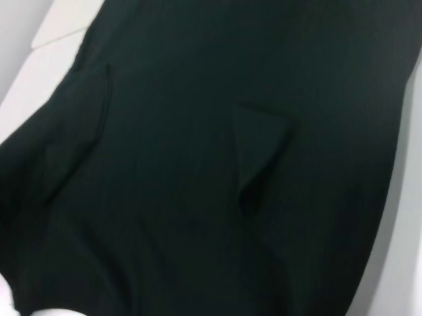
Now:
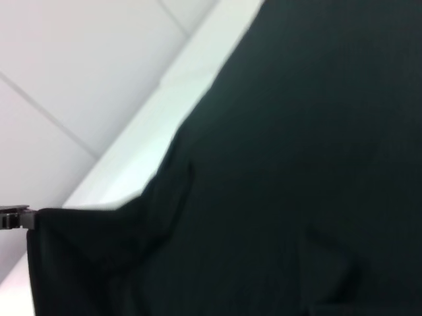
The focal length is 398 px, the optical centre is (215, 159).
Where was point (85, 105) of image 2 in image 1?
out of view
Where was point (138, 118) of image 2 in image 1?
[11, 96]
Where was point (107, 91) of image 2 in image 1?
out of view
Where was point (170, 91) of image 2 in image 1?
[44, 59]
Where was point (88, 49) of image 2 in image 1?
out of view
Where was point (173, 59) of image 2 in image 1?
[45, 14]
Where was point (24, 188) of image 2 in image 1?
out of view
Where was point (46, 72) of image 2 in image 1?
out of view
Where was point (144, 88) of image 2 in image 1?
[15, 55]
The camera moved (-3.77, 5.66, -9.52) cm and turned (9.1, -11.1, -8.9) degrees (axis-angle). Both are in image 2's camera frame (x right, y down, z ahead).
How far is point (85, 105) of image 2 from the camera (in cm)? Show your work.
In image 1: out of view, so can't triangulate
Depth ≈ 96.5 cm
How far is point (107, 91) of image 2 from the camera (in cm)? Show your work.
In image 1: out of view, so can't triangulate
Depth ≈ 99.0 cm
